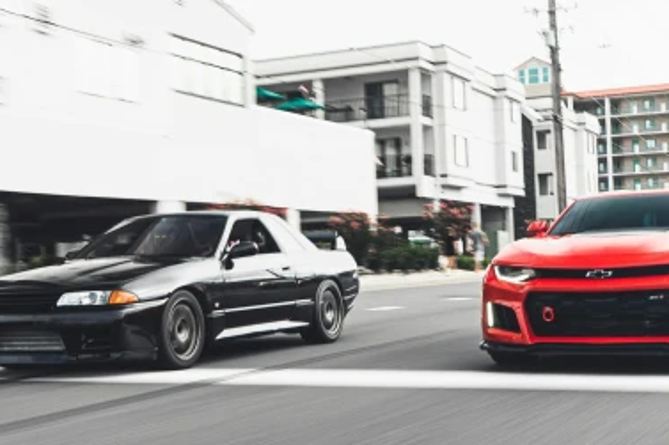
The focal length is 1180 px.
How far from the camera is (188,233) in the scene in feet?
34.7

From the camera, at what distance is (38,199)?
30.7 metres

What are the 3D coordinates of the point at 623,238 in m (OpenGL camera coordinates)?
(2.19, -0.12, -8.89)

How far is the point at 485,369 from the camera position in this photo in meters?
9.09

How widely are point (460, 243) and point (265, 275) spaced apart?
42798mm

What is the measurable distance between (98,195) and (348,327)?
17.0 m

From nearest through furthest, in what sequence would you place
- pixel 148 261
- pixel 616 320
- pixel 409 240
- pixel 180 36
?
pixel 616 320 < pixel 148 261 < pixel 180 36 < pixel 409 240

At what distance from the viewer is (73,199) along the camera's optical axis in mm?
31431

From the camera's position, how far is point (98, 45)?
30.4m

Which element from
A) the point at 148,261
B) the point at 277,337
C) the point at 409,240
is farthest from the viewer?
the point at 409,240

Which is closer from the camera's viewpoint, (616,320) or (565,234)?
(616,320)

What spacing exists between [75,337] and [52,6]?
21338 millimetres

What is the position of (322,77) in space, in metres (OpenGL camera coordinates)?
(-0.66, 7.72, -62.60)

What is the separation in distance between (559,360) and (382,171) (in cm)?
5184

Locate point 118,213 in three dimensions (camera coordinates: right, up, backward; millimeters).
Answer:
(-6665, 271, -36238)

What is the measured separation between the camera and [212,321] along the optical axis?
32.7ft

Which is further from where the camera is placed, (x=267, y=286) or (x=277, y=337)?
(x=277, y=337)

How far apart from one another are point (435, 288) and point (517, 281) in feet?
66.2

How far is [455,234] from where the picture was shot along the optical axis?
44.1 meters

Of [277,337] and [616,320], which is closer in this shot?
[616,320]

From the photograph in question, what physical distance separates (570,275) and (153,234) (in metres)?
3.99

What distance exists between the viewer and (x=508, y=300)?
28.4 feet

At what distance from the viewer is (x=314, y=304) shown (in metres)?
11.7
